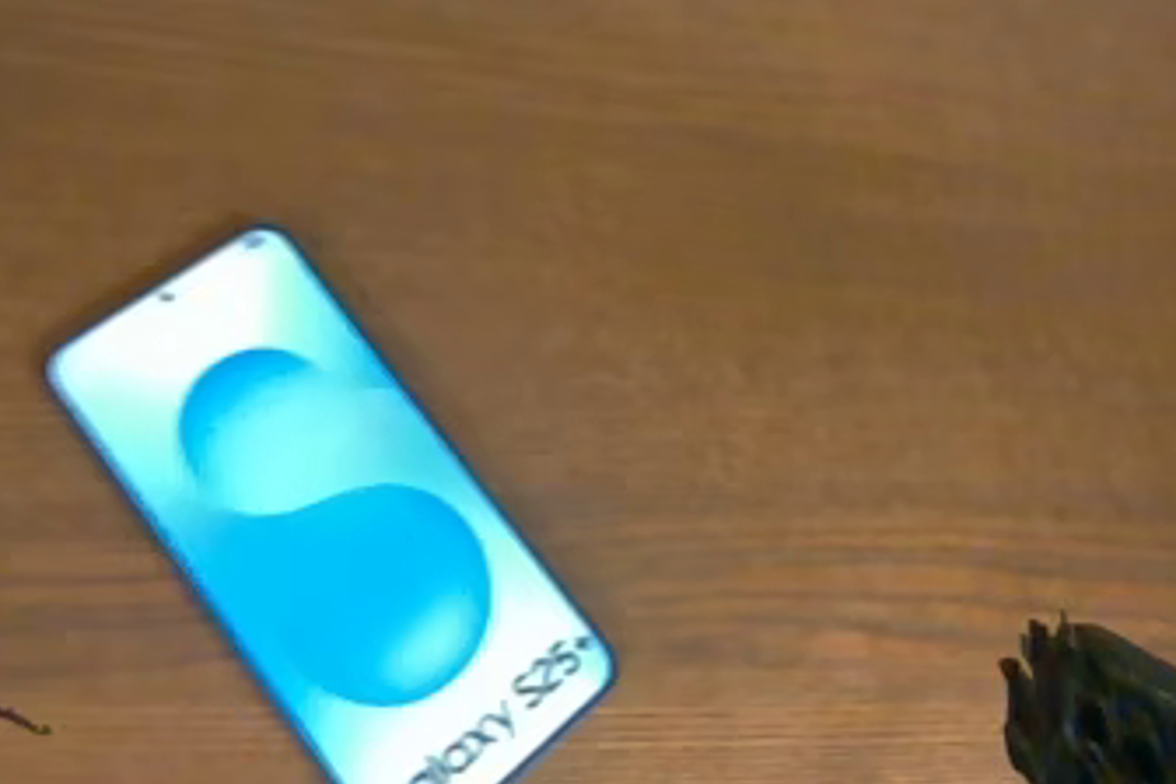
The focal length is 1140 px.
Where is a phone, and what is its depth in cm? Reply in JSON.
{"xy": [418, 642], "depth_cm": 28.7}
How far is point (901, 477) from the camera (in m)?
0.343
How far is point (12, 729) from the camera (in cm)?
26.9
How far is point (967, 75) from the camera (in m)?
0.413
